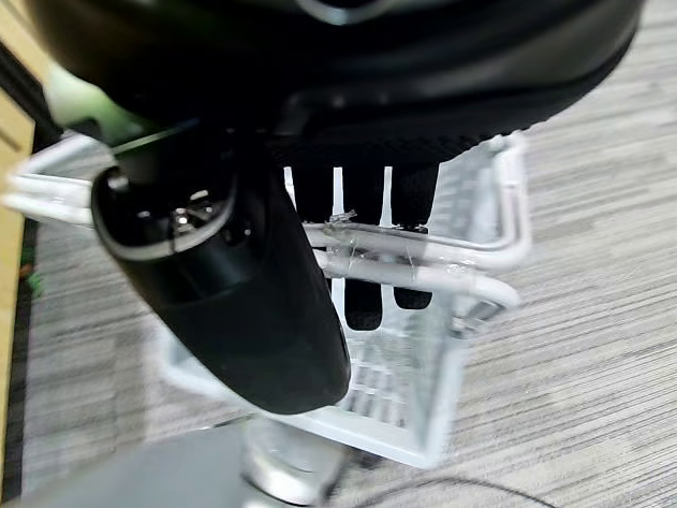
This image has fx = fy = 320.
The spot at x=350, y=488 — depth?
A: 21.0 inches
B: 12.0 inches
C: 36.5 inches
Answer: A: 21.0 inches
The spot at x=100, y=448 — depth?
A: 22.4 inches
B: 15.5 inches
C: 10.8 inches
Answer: A: 22.4 inches
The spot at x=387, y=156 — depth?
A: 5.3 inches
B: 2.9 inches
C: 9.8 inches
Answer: B: 2.9 inches
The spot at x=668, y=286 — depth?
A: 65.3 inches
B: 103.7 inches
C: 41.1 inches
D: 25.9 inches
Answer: D: 25.9 inches
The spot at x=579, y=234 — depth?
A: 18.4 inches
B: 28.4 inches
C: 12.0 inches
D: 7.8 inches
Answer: B: 28.4 inches
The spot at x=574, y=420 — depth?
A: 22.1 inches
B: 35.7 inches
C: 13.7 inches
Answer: A: 22.1 inches
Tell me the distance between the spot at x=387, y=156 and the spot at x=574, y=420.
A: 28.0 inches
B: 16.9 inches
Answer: A: 28.0 inches
